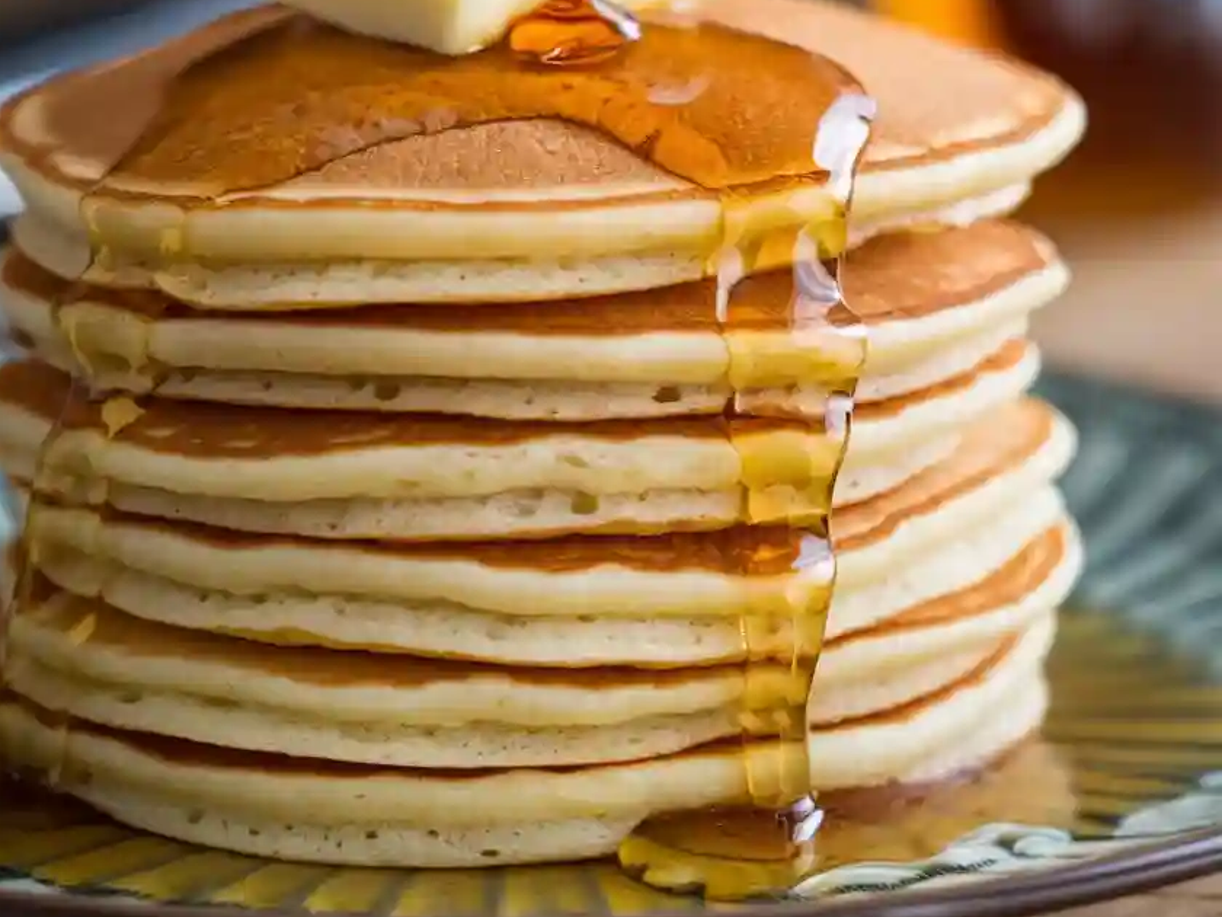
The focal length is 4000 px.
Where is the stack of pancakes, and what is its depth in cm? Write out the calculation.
Location: (504, 469)
Edge pixels: (31, 521), (1049, 415)
Apparent size = √((1049 - 31)² + (521 - 415)²) = 1024 px
Actual size ≈ 10.2 cm
Depth = focal length · actual size / apparent size = 4000 · 10.2 / 1024 = 39.8 cm
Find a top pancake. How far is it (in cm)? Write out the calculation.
Location: (499, 156)
Edge pixels: (24, 185), (1081, 118)
Apparent size = √((1081 - 24)² + (185 - 118)²) = 1059 px
Actual size ≈ 10.7 cm
Depth = focal length · actual size / apparent size = 4000 · 10.7 / 1059 = 40.4 cm
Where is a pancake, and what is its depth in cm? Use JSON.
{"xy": [467, 693], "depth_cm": 39.4}
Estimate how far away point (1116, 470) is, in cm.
51.8
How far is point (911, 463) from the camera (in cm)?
41.6
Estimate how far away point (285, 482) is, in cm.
39.2
